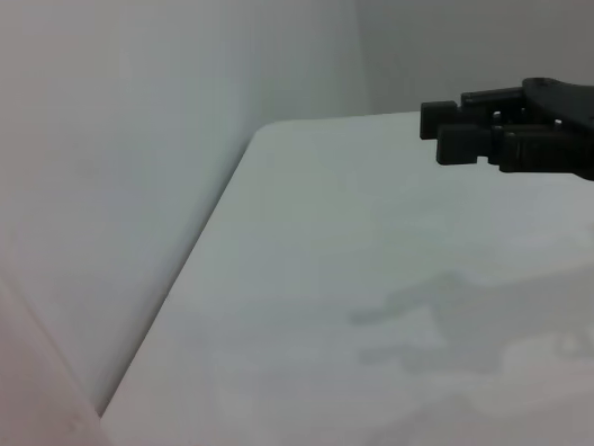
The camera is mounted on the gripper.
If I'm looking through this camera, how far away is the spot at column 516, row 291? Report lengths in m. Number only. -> 0.442
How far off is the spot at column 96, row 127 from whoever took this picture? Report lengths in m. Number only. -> 0.442
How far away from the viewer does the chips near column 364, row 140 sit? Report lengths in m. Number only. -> chips not found
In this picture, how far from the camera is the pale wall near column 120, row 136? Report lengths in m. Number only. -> 0.469
